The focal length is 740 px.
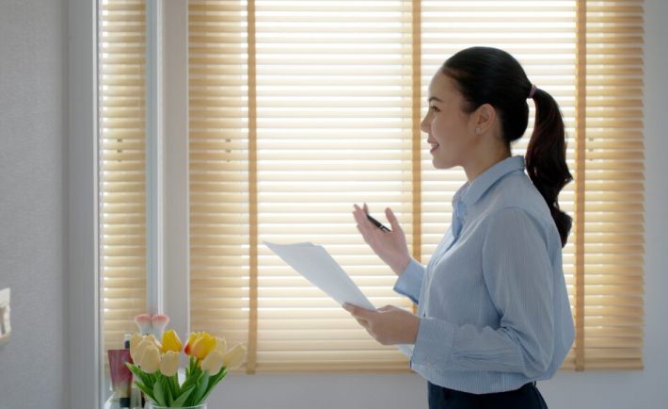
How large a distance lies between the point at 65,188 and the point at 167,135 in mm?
1415

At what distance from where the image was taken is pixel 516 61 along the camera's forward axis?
1671 millimetres

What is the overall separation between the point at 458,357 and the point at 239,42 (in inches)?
71.2

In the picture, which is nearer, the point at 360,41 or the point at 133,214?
the point at 133,214

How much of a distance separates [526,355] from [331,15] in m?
1.86

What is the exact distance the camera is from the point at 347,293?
1.64m

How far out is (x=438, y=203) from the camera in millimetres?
3012

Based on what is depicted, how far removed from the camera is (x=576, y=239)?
3008 mm

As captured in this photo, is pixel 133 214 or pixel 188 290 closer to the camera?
pixel 133 214

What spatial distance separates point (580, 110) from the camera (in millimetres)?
2977

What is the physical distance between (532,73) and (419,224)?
0.77 m

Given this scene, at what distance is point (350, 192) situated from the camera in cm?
296

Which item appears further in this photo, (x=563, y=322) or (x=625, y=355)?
(x=625, y=355)

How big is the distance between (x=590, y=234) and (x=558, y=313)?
60.1 inches

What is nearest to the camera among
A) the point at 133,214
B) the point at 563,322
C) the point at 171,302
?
the point at 563,322

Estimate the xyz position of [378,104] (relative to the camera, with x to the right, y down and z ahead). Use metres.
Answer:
(0.18, -0.40, 2.96)

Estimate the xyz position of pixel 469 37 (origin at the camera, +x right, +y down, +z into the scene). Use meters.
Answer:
(0.55, -0.67, 2.98)

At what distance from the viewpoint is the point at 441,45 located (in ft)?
9.87

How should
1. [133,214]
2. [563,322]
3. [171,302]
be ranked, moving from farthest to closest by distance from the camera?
1. [171,302]
2. [133,214]
3. [563,322]

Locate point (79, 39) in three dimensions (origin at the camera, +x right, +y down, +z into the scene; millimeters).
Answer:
(-531, -344, 1544)

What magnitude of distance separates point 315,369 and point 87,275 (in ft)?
5.07

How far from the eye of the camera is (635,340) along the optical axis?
3.04m

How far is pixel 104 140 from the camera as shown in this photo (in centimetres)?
183
